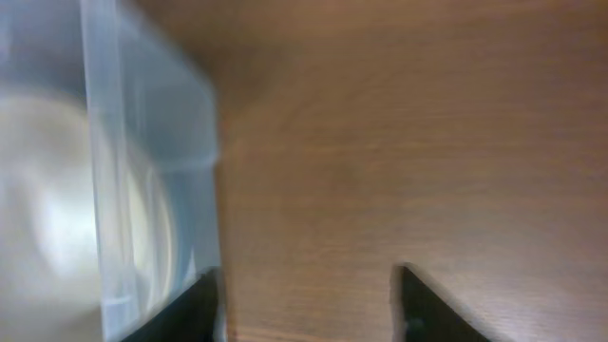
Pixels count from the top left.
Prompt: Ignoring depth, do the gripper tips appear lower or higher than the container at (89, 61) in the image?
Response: Lower

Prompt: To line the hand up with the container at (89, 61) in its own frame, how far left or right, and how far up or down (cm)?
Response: Left by 8.4cm, then up by 6.0cm

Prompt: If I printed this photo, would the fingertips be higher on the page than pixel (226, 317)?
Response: Yes

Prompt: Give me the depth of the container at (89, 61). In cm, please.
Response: 12.1cm

